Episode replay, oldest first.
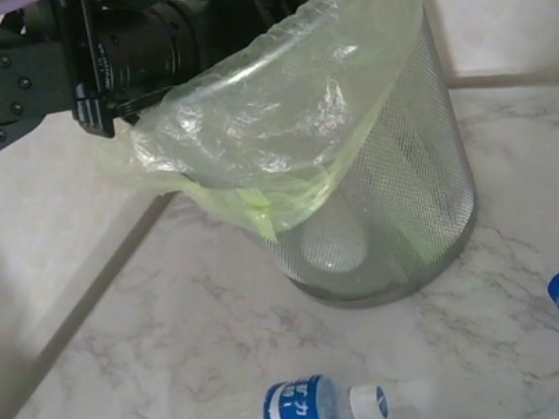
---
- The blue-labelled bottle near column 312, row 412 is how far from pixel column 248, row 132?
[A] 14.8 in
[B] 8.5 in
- B
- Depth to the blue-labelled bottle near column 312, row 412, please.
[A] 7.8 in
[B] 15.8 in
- B
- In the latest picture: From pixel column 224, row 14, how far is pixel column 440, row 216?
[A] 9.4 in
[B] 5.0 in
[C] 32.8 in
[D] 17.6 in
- A
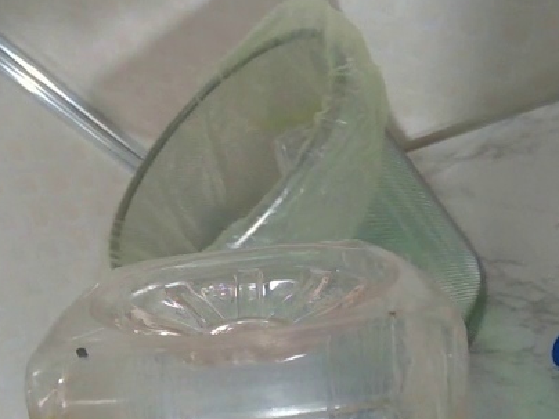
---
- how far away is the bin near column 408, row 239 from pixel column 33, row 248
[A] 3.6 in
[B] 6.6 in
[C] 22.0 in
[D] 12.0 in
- C
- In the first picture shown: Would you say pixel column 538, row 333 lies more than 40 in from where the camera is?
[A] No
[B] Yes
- A
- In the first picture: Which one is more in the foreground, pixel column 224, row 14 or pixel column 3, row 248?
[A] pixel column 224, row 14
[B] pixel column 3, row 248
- A
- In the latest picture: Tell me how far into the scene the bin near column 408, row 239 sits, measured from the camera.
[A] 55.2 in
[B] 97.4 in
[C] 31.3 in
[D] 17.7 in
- D
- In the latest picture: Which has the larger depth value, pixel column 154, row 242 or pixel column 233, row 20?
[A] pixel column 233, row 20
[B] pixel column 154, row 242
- A
